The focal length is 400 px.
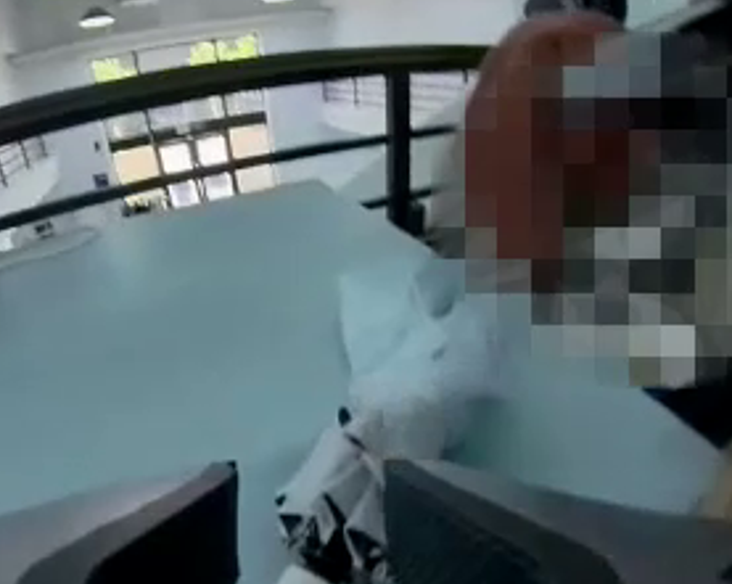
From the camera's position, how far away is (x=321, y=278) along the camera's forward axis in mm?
464

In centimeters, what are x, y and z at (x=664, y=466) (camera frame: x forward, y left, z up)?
(24.3, -21.3, -12.4)

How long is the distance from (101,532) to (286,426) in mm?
230

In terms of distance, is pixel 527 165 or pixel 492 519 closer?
pixel 492 519

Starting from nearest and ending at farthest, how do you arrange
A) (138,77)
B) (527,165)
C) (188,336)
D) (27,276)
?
1. (527,165)
2. (188,336)
3. (27,276)
4. (138,77)

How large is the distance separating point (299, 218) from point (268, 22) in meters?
6.730

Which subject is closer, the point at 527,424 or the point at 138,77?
the point at 527,424

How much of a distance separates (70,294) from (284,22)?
271.27 inches

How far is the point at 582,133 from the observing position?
0.195 metres

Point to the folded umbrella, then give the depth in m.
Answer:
(400, 379), 0.237 m

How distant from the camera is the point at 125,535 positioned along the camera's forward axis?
0.208 feet

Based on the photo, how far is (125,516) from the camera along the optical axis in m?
0.070

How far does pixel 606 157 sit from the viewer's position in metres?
0.195

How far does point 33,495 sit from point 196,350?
186 mm

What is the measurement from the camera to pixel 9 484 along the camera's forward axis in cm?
21.5

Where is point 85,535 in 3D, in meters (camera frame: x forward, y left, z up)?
(0.060, 0.052, -0.048)

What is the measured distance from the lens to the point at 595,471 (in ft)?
0.812

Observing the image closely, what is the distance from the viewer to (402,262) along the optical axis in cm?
48.8
